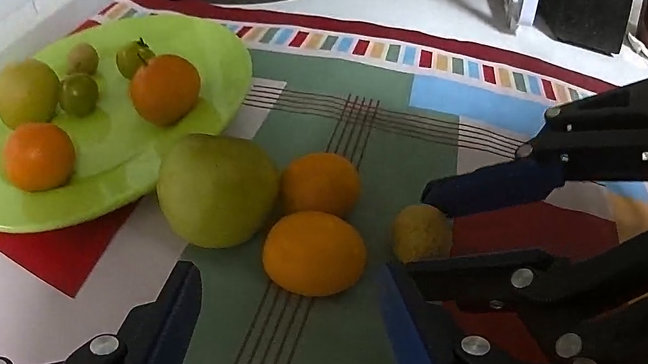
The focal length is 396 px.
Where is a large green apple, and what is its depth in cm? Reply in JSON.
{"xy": [216, 190], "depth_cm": 14.2}
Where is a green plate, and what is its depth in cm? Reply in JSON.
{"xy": [81, 208], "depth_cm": 16.4}
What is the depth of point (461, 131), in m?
0.216
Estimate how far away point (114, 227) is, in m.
0.178
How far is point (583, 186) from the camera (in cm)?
17.9
